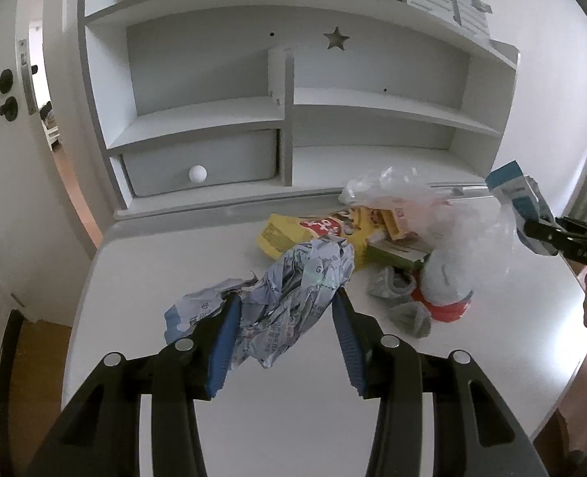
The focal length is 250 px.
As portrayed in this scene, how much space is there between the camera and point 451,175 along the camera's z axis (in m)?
0.337

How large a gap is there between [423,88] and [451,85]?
0.267 ft

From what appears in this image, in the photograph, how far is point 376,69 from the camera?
0.300 metres

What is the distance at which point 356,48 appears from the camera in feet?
0.891

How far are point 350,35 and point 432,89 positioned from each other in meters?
0.188

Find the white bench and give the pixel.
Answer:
[128, 279]

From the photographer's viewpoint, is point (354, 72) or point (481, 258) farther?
point (354, 72)

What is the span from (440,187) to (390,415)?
13.34 inches

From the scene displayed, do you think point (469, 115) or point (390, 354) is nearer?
point (390, 354)

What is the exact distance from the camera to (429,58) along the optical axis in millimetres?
293

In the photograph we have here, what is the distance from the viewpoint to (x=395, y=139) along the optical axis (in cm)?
38.8

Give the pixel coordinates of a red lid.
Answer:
(449, 309)

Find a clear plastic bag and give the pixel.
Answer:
(400,194)

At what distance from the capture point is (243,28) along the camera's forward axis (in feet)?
0.728

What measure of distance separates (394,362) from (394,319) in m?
0.129

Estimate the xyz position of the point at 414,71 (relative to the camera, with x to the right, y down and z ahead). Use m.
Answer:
(0.205, -0.274, 0.309)

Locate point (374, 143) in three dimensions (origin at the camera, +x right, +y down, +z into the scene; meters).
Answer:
(0.138, -0.159, 0.383)

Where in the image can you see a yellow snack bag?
[303,234]

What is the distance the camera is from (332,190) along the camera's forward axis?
0.288 metres

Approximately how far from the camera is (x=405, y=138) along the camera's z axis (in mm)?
391

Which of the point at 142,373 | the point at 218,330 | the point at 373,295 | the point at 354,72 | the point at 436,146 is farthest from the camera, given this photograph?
the point at 436,146

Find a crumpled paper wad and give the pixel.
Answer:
(295, 299)
